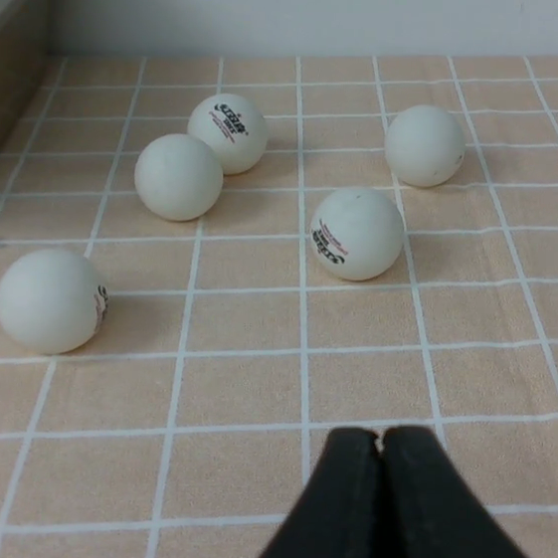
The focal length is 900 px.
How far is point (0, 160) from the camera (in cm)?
46.5
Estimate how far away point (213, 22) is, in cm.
56.5
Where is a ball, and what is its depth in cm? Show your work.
Position in the image: (355, 225)
Edge pixels: (324, 266), (390, 199)
Apparent size = sqrt((390 - 324)^2 + (266 - 199)^2) = 94 px
Real size: about 3.9 cm
Depth = focal length * real size / apparent size = 900 * 3.9 / 94 = 37.3 cm
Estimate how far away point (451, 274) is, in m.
0.393
